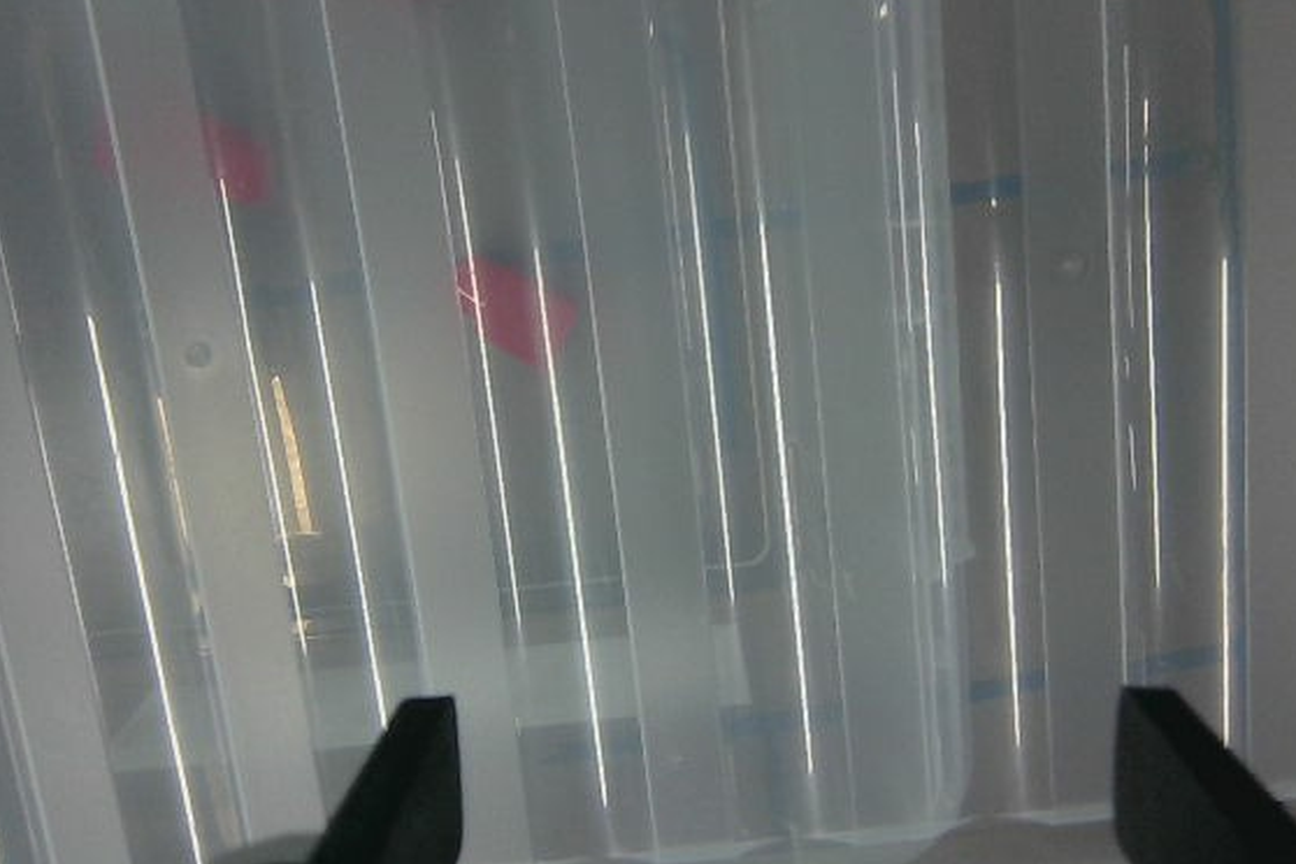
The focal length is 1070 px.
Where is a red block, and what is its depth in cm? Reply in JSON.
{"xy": [498, 298], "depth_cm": 46.9}
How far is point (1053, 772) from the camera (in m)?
0.528
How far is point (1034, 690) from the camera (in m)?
0.520
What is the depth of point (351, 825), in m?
0.112
